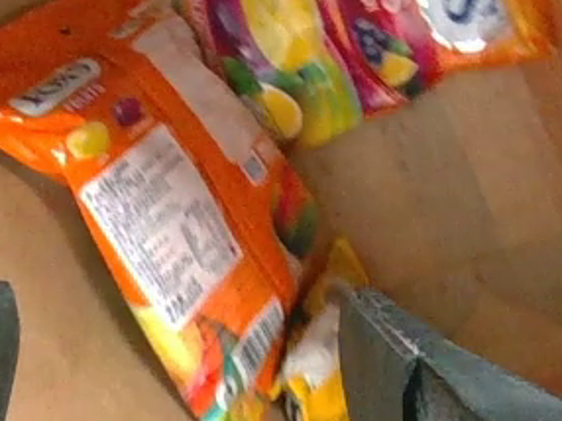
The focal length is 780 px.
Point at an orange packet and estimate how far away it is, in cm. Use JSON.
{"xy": [95, 89], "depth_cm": 27.4}
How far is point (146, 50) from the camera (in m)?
0.303
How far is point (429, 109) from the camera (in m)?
0.375
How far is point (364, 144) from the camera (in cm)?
39.0
